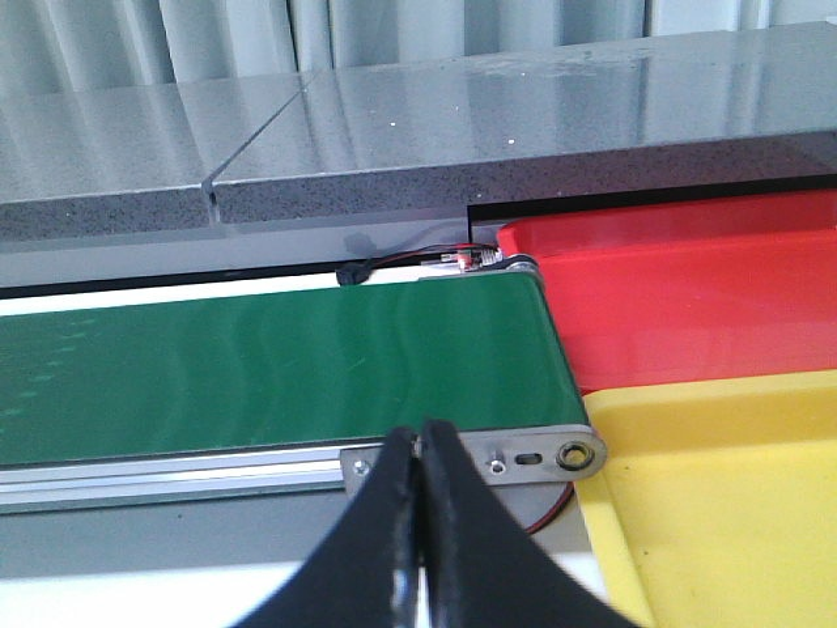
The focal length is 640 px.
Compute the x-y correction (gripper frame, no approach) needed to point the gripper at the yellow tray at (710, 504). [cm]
14.1cm to the right and 13.5cm down

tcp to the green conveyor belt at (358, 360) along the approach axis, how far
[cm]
21.0cm

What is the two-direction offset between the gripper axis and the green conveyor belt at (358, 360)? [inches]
1.3in to the left and 3.1in down

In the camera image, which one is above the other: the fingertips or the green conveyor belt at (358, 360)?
the green conveyor belt at (358, 360)

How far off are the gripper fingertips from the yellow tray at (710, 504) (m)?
0.256m

